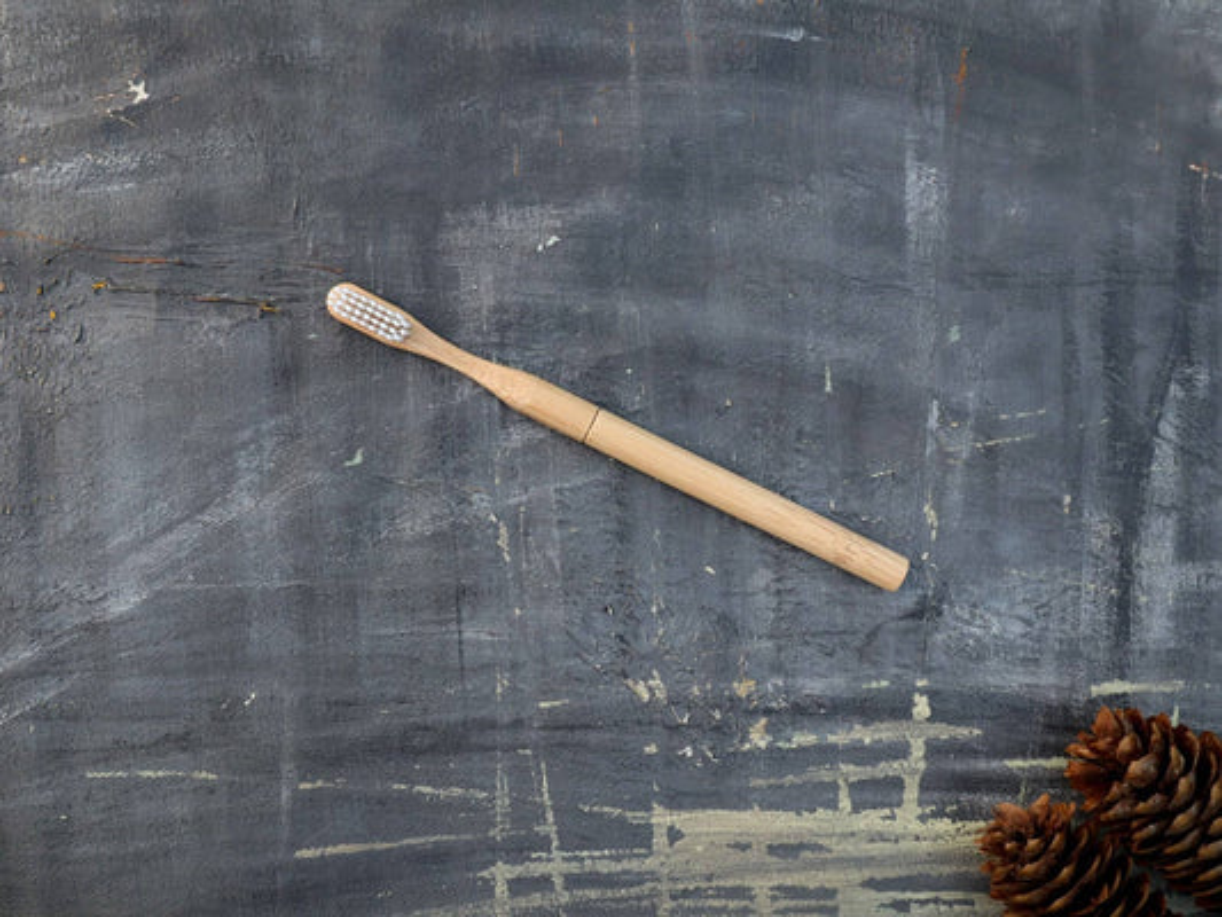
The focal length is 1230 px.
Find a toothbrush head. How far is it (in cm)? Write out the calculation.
Pixel: (370, 315)
Opposite edges: (329, 294), (409, 333)
Apparent span = sqrt((409 - 329)**2 + (333 - 294)**2) = 89 px
Real span ~ 2.6 cm
Distance = focal length * real span / apparent span = 1230 * 2.6 / 89 = 35.9 cm
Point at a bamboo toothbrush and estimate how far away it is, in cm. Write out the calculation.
Pixel: (627, 441)
Opposite edges: (329, 294), (902, 578)
Apparent span = sqrt((902 - 329)**2 + (578 - 294)**2) = 640 px
Real span ~ 18.8 cm
Distance = focal length * real span / apparent span = 1230 * 18.8 / 640 = 36.1 cm
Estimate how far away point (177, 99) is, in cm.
36.4
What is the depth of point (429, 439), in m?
0.367
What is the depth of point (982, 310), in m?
0.372
